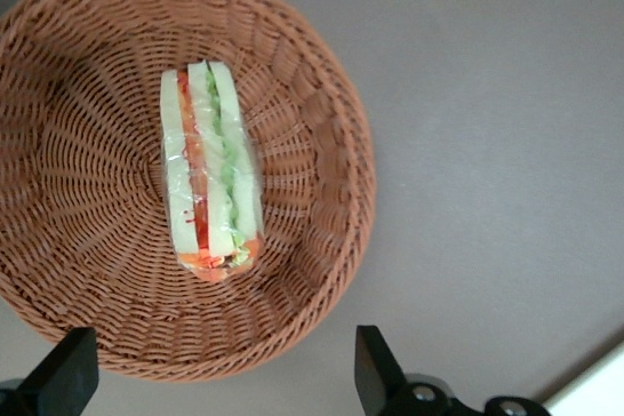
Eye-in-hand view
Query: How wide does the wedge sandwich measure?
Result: 0.051 m
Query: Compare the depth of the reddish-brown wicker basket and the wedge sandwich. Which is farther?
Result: the reddish-brown wicker basket
